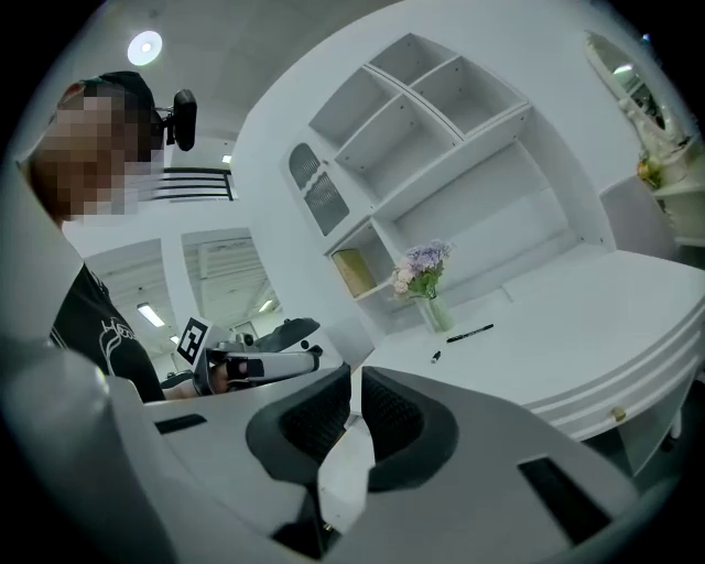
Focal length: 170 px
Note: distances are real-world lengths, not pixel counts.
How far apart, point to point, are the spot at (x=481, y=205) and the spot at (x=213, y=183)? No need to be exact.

approximately 3127 mm

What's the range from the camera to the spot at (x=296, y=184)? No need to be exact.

approximately 791 mm

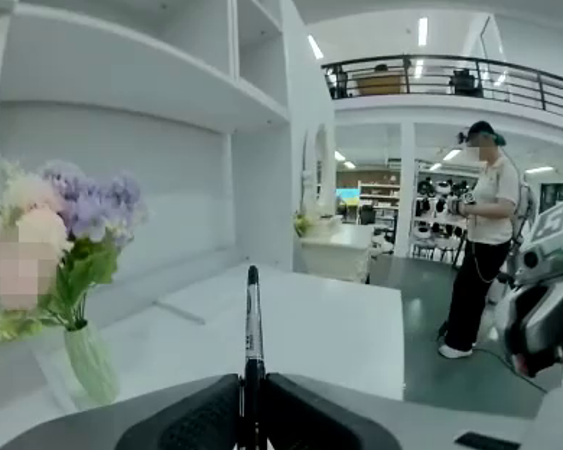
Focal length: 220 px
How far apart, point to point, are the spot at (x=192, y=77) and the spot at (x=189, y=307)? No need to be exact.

approximately 519 mm

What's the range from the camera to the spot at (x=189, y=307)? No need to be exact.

approximately 476 mm

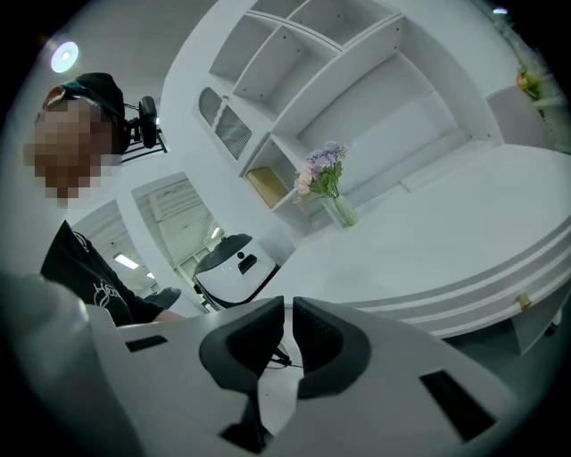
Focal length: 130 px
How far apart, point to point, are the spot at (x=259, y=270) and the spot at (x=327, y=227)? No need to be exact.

approximately 598 mm

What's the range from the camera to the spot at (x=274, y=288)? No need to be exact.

approximately 484 mm

